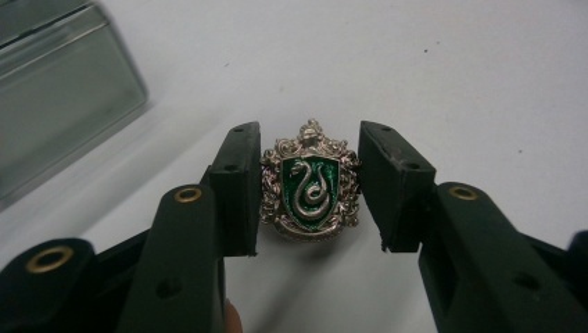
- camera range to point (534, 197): 12.1 cm.
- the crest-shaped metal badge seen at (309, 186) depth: 9.1 cm.
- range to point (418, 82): 14.6 cm.
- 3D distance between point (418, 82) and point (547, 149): 6.3 cm.
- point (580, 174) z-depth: 12.7 cm.
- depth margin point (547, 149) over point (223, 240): 5.7 cm.
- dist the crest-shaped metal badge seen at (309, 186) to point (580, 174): 12.2 cm.
